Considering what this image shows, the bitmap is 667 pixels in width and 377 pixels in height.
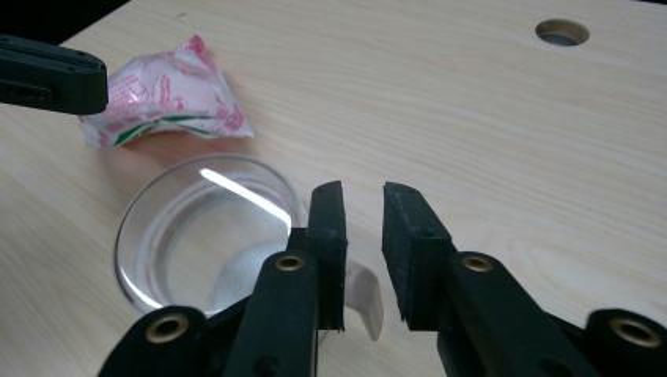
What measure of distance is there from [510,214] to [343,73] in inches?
8.23

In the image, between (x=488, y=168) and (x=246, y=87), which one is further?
(x=246, y=87)

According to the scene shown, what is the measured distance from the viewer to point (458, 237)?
23.6 cm

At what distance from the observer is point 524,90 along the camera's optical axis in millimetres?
309

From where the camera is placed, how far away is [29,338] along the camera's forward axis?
0.230 meters

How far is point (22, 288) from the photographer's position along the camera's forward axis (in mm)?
252

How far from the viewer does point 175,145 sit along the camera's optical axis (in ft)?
1.045

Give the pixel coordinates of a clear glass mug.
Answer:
(205, 228)

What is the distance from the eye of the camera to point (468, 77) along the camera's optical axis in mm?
326

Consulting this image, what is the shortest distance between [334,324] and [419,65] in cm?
32.1

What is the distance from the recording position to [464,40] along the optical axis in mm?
360

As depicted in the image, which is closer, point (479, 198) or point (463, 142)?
point (479, 198)

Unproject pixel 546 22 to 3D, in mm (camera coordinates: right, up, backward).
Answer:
(228, 177, -362)

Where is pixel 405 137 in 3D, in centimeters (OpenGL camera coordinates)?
(6.2, 4.3, -29.3)

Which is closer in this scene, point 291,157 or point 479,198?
point 479,198

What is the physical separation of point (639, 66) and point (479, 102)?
15.3cm

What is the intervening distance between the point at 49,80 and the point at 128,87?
6.72 inches

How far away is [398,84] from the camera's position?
0.332 metres
